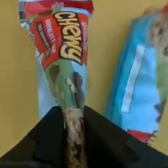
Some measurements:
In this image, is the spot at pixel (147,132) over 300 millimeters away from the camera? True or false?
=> false
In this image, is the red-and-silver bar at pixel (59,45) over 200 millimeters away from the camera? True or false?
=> false
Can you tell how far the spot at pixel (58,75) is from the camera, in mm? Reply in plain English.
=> 97 millimeters or so.
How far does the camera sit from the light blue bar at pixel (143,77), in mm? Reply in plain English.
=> About 151 millimeters.
